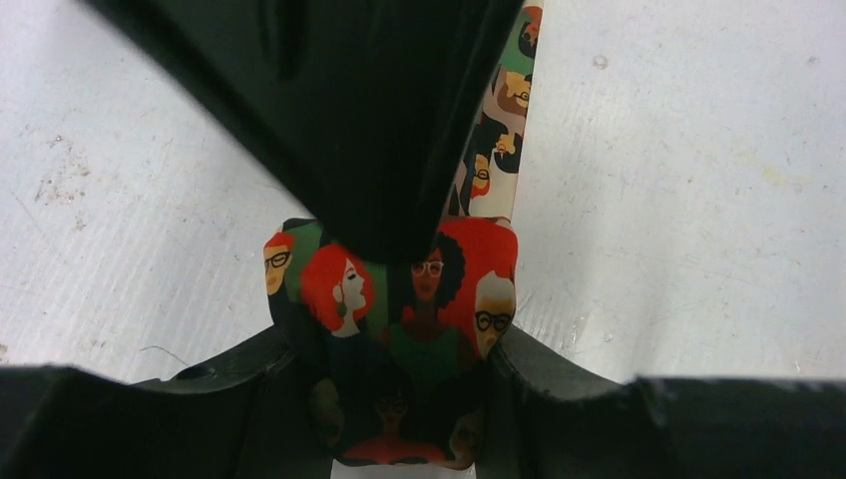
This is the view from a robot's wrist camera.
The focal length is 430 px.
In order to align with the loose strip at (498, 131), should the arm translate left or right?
It's right for the loose strip at (498, 131).
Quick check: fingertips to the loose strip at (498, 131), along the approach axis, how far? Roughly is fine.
Looks like 5cm.
